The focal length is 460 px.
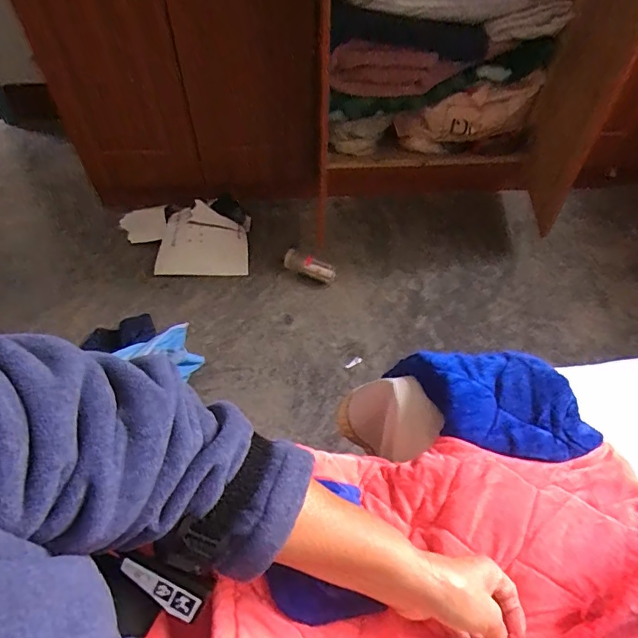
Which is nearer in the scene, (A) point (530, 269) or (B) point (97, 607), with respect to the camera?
(B) point (97, 607)

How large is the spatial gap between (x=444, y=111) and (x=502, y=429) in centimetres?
118.3

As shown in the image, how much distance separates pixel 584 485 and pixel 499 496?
85 mm

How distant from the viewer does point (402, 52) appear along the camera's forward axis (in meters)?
1.228

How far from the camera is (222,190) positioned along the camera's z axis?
4.780 feet

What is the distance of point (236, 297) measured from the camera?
1.271 meters

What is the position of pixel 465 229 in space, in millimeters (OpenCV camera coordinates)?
(454, -277, 1439)

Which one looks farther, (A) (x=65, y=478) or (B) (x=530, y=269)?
(B) (x=530, y=269)

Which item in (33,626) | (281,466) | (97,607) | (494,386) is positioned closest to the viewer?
(33,626)

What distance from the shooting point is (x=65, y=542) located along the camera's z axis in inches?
9.50

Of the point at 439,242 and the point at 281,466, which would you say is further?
the point at 439,242

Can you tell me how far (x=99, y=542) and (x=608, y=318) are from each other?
4.363 feet

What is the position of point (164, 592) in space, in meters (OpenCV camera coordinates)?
(-0.109, 0.192, 0.327)

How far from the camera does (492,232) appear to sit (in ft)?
4.624

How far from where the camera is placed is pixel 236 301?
1.265 meters

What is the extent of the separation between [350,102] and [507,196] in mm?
587

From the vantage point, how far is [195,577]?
1.087ft

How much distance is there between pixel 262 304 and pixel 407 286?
403 mm

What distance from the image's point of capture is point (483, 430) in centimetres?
47.9

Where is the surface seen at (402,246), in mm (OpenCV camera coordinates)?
(252, -221, 1409)

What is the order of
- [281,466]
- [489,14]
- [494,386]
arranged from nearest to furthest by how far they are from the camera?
[281,466]
[494,386]
[489,14]

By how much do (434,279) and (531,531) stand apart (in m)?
0.938

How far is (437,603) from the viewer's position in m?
0.348
